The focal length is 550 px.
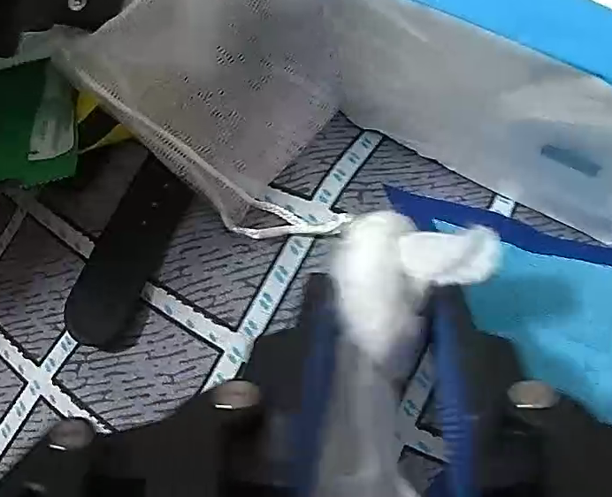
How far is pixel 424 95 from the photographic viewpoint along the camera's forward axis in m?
0.124

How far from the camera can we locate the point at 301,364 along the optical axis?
0.293ft

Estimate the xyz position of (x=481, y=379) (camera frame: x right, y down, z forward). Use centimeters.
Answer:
(2.7, 2.2, 8.3)

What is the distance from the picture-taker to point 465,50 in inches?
4.09

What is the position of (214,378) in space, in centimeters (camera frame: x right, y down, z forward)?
(-2.3, 3.2, 13.0)

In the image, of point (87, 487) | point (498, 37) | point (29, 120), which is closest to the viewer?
point (87, 487)

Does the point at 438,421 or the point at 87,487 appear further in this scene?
the point at 438,421

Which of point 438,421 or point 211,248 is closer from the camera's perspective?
point 438,421

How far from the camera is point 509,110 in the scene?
0.110 meters

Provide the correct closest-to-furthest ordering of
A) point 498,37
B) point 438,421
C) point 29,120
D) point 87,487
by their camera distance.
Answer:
point 87,487 < point 498,37 < point 438,421 < point 29,120

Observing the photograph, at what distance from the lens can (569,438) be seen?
0.067 meters

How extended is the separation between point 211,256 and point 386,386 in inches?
2.28

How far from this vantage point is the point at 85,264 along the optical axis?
0.478 ft

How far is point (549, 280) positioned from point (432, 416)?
4.4 centimetres

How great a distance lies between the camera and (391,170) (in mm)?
147

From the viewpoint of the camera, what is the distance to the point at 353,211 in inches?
5.57

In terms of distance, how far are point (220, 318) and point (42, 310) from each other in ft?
0.179

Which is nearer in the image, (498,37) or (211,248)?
(498,37)

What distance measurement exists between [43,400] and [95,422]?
0.68 inches

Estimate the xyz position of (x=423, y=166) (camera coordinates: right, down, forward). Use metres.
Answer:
(0.032, -0.022, 0.146)

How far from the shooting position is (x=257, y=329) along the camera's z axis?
13.3 cm

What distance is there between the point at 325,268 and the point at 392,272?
29 millimetres
